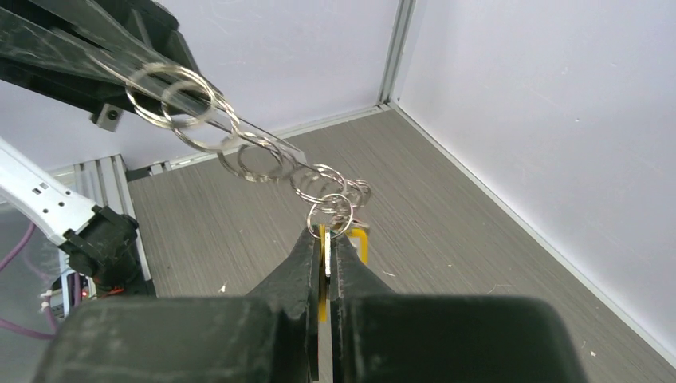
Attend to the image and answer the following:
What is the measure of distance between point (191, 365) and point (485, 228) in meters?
0.777

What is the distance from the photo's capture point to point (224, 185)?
741 mm

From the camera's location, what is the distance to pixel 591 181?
0.623 meters

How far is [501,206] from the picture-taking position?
0.777 metres

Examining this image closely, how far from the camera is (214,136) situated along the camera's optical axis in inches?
33.20

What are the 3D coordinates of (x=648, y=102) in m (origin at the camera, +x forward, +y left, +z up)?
(0.519, -0.479, 0.142)

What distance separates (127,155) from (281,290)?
841 millimetres

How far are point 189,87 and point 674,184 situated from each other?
0.694 metres

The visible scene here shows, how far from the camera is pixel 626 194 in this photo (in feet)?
1.906

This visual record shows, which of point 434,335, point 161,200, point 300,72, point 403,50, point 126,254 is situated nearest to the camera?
point 434,335

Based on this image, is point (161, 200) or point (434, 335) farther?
point (161, 200)

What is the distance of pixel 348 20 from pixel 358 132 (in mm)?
267

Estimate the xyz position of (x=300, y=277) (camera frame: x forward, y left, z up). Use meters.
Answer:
(0.092, 0.009, -0.022)

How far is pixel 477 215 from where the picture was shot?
2.472 ft

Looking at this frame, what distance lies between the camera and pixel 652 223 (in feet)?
1.844

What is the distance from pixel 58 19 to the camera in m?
0.144

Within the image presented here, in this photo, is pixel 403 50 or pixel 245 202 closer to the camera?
pixel 245 202
